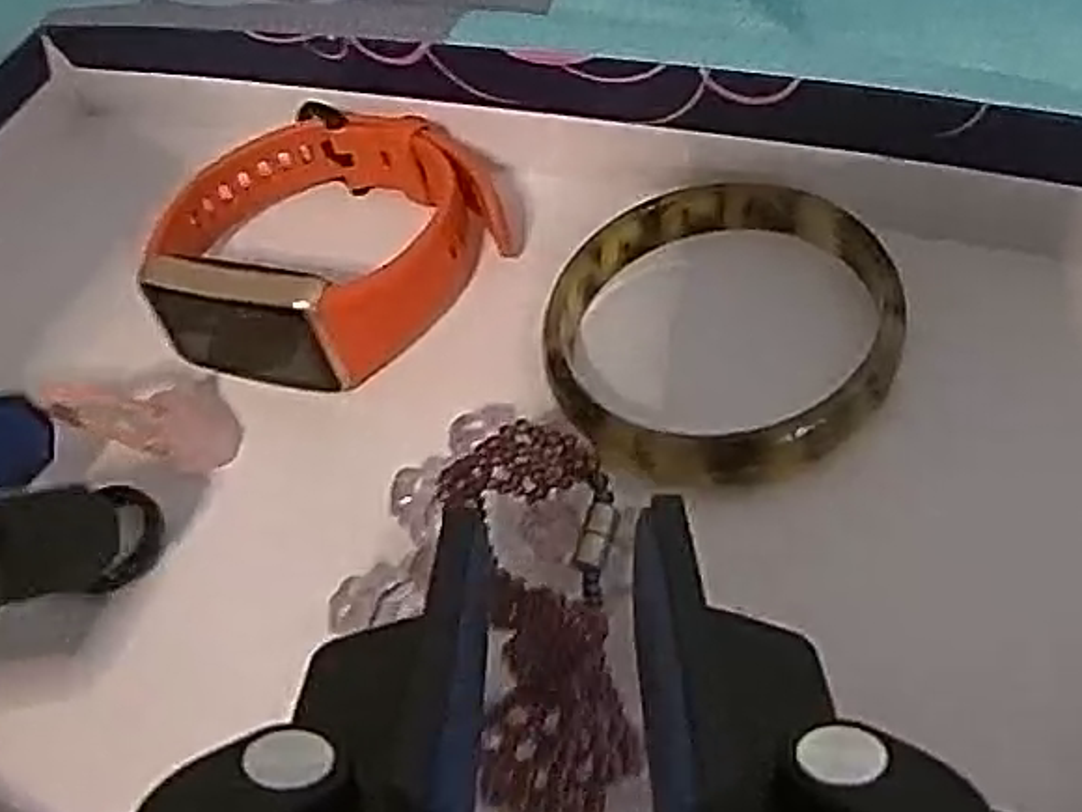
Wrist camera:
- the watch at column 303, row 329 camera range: 0.194 meters
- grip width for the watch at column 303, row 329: 0.068 meters
